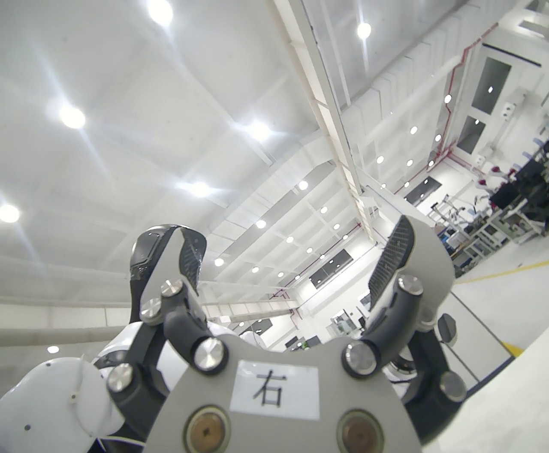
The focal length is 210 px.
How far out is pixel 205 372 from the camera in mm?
53

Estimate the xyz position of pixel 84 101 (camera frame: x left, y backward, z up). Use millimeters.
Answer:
(2108, -1986, 1219)

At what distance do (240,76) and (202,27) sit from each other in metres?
0.660

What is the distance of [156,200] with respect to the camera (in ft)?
10.201

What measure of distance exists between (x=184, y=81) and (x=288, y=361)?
3015 mm

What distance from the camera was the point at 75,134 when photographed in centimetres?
212.4

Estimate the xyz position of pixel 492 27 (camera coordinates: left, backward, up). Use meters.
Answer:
(-4.147, -3.487, 3.696)

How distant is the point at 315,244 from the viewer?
6637 millimetres

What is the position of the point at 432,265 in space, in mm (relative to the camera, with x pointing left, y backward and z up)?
(-59, -79, -20)

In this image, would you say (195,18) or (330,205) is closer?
(195,18)

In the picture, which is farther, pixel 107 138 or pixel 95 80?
pixel 107 138

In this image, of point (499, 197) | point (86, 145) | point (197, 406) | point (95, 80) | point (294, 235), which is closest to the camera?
point (197, 406)

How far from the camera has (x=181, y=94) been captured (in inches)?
94.35

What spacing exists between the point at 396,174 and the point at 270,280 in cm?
499.0

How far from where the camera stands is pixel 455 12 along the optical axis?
322.6 cm

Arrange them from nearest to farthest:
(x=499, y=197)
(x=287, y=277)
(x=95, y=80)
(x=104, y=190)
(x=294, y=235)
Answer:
(x=95, y=80) → (x=104, y=190) → (x=499, y=197) → (x=294, y=235) → (x=287, y=277)

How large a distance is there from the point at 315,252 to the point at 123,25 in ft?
21.007

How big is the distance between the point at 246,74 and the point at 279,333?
20.866ft

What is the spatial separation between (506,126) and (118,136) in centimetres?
806.2

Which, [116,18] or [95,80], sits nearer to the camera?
[116,18]

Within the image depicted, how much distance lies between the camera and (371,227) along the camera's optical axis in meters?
6.112

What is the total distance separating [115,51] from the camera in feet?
6.144

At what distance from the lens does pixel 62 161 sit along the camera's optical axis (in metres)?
2.210
